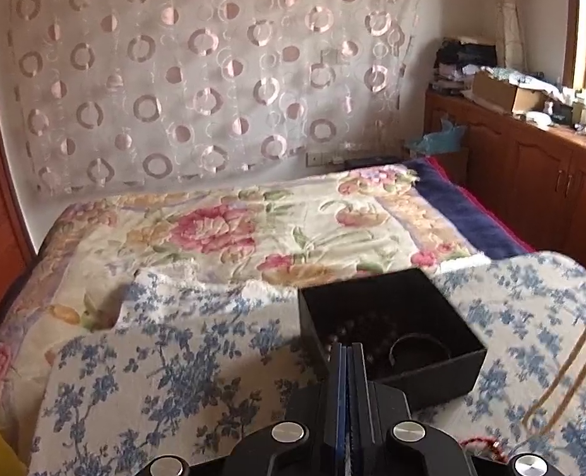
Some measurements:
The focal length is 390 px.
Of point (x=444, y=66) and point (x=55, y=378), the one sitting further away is point (x=444, y=66).
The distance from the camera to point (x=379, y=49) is 1.98 metres.
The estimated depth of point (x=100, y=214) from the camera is 1.26 metres.
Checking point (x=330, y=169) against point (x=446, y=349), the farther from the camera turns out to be point (x=330, y=169).
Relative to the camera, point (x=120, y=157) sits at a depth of 1.96 metres.
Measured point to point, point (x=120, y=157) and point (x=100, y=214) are 0.84 metres apart.
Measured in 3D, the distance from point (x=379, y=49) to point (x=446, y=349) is 2.05 metres.
